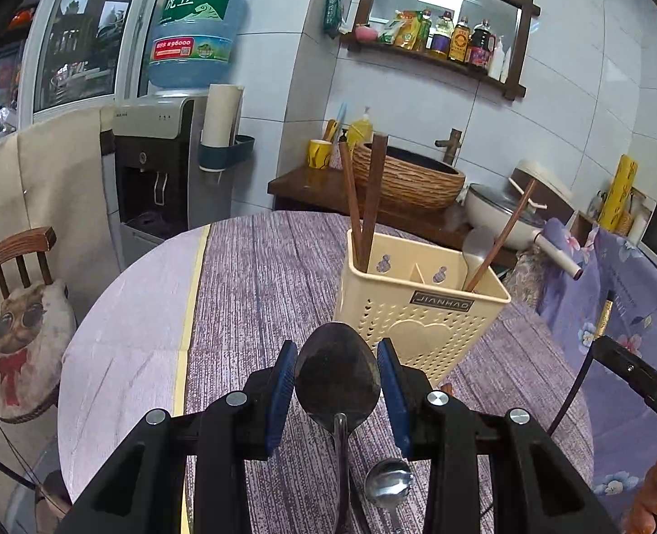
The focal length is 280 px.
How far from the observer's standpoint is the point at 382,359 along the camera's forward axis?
108mm

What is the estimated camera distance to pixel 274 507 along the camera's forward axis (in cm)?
15.8

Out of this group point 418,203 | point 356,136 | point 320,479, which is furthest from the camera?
point 356,136

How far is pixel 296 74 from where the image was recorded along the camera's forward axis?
0.696m

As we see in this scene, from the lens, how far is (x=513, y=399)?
0.928 ft

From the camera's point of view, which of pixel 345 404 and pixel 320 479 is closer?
pixel 345 404

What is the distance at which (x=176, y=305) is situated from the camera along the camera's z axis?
12.70 inches

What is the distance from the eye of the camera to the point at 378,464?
0.191 metres

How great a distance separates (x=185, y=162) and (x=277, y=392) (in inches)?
28.27

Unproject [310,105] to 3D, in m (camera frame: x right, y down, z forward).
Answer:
(-0.069, -0.590, 0.895)

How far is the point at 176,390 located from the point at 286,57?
2.804 ft

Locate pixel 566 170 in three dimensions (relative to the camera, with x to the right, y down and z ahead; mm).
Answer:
(1073, -452, 856)

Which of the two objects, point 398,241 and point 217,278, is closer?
point 398,241

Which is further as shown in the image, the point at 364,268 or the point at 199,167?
the point at 199,167

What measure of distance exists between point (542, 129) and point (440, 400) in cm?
132.1

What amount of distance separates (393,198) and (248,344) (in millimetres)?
630

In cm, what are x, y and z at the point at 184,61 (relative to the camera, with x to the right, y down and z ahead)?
(-38.3, -54.2, 50.6)

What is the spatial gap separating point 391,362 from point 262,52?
0.918 m

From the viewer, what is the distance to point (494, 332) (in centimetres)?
39.5

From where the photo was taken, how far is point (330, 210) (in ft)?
2.635

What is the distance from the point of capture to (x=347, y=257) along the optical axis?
202 millimetres

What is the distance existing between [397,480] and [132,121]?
0.916m

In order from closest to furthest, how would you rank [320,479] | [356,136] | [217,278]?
1. [320,479]
2. [217,278]
3. [356,136]
